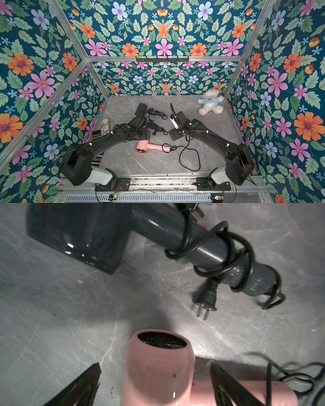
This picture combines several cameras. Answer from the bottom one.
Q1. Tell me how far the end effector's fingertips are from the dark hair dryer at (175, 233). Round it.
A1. 12 cm

